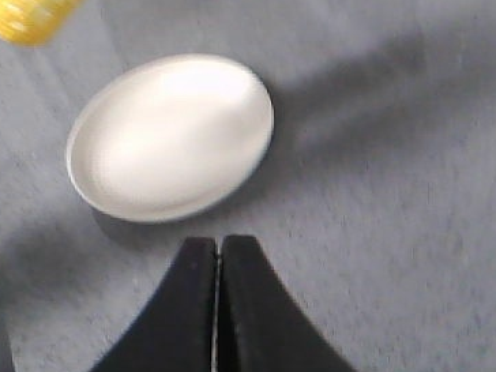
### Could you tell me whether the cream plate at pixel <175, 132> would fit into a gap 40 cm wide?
yep

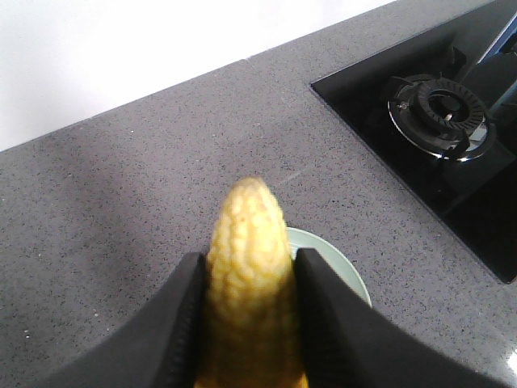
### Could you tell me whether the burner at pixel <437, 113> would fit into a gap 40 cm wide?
yep

